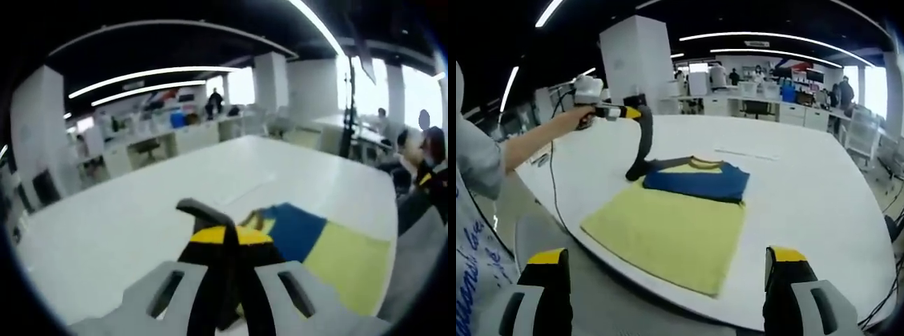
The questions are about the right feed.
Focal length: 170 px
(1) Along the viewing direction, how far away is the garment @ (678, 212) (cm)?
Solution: 40.3 centimeters
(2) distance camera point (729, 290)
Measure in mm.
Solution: 223 millimeters
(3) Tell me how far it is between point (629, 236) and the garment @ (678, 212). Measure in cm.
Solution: 13.1 centimeters
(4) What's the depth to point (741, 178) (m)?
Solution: 0.491 meters
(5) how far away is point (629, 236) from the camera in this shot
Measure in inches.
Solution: 13.6 inches
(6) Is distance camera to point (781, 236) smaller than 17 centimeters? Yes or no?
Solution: no
